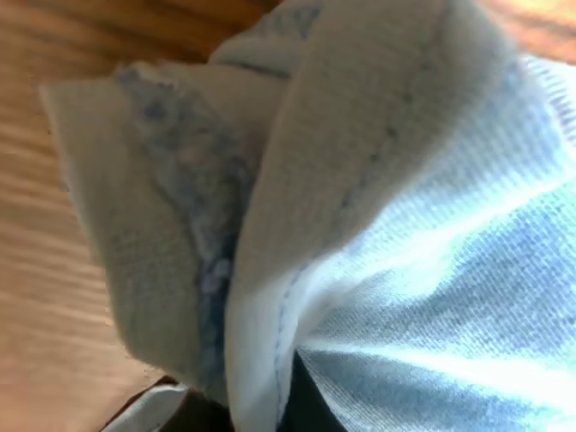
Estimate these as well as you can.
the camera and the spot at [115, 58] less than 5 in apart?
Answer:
Yes.
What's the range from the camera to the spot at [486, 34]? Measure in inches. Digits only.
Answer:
2.5
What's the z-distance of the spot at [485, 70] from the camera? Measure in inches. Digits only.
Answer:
2.6
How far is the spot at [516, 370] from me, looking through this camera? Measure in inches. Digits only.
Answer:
3.9
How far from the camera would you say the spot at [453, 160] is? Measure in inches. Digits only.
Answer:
2.7
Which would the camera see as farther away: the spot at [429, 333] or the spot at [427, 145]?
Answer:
spot at [429, 333]
